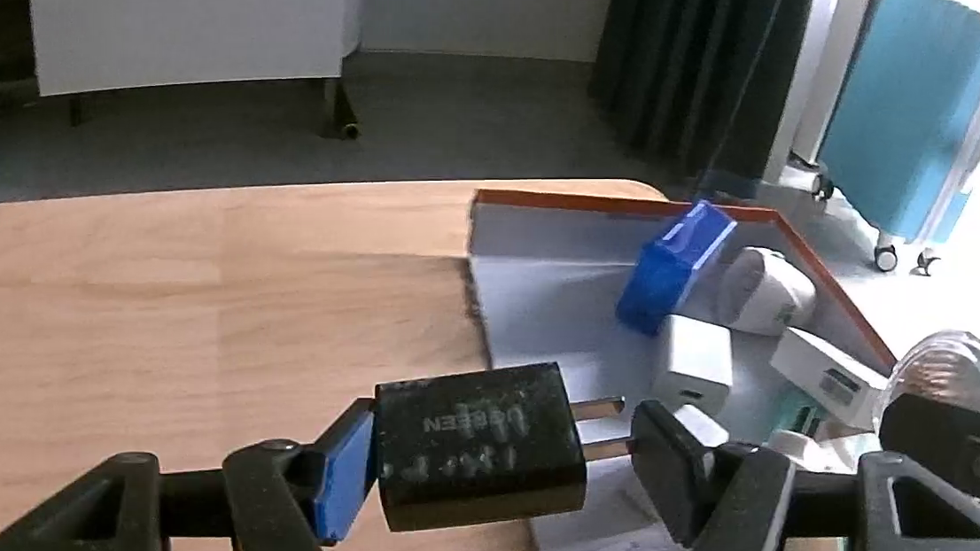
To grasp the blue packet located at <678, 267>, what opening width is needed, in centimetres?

3.5 centimetres.

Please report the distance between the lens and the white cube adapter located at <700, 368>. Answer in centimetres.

33.7 centimetres.

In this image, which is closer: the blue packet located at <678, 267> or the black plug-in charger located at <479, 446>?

The black plug-in charger.

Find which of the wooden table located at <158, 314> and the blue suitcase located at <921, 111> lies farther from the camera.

The blue suitcase.

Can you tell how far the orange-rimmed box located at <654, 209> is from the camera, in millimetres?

439 millimetres.

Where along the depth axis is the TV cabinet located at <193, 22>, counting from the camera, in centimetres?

99.9 centimetres.

